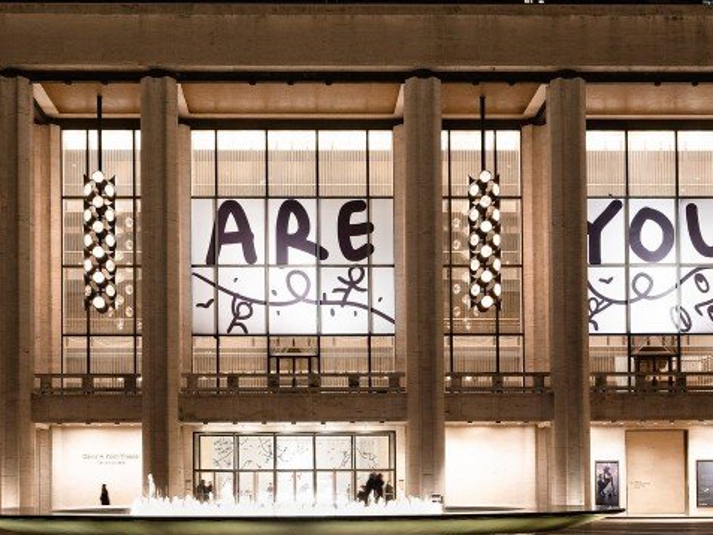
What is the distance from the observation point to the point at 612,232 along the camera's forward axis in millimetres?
61728

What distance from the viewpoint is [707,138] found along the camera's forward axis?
62.5 meters

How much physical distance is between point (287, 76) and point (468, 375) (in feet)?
40.1

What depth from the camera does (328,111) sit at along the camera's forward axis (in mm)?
60746

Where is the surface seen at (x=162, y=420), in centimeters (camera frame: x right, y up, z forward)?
(-661, -520, 5320)

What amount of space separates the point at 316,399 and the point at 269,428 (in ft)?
14.1

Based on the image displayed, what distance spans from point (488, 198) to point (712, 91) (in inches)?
569

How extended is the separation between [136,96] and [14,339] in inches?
424

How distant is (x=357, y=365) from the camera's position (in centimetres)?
6120

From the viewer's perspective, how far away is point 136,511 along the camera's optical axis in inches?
1452

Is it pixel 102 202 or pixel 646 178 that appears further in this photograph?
pixel 646 178

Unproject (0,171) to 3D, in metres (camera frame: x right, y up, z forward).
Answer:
(-12.25, 3.31, 53.14)

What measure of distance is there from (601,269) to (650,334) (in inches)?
123

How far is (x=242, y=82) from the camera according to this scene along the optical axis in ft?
182

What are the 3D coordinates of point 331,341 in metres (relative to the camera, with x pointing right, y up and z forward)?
(-1.00, -2.88, 61.24)

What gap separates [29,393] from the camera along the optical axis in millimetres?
53494

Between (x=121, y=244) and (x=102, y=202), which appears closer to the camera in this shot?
(x=102, y=202)

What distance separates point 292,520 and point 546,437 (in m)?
27.8

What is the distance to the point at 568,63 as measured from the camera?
54742 millimetres

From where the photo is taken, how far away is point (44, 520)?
32708mm
